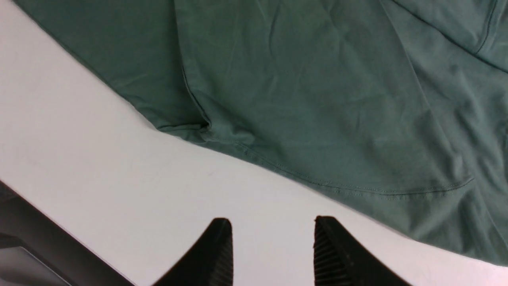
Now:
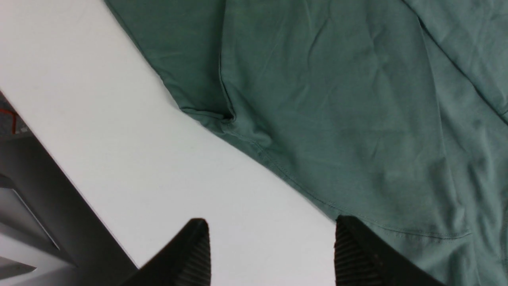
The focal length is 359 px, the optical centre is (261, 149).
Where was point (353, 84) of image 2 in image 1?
[320, 61]
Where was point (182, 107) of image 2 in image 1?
[159, 127]
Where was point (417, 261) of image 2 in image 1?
[426, 219]
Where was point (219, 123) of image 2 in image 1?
[198, 133]
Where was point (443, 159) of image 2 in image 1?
[428, 112]
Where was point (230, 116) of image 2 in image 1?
[206, 123]
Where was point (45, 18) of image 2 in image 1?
[7, 76]
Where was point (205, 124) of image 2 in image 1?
[185, 137]
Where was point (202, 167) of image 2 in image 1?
[192, 180]
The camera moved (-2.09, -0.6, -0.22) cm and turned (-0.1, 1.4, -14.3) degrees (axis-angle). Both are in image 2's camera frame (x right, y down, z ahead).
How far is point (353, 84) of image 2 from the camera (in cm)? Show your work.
In image 1: (320, 61)
Lens distortion: small
Corrected for the turn = (320, 61) rotated by (0.1, -1.4, 14.3) degrees = (331, 77)
Parallax in x = 331 - 353 = -22 px
Pixels from centre = 331 - 261 = 70 px
Depth = (focal length × move right - pixels from centre × move ahead) / parallax = (359 × (-2.09) - 70 × (-0.22)) / (-22) = (-750.31 - (-15.4)) / (-22) = -734.91 / (-22) = 33.4 cm
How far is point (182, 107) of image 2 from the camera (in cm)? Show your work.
In image 1: (159, 127)
Lens distortion: small
Corrected for the turn = (159, 127) rotated by (0.1, -1.4, 14.3) degrees = (158, 100)
Parallax in x = 158 - 182 = -24 px
Pixels from centre = 158 - 261 = -103 px
Depth = (focal length × move right - pixels from centre × move ahead) / parallax = (359 × (-2.09) - (-103) × (-0.22)) / (-24) = (-750.31 - 22.66) / (-24) = -772.97 / (-24) = 32.2 cm
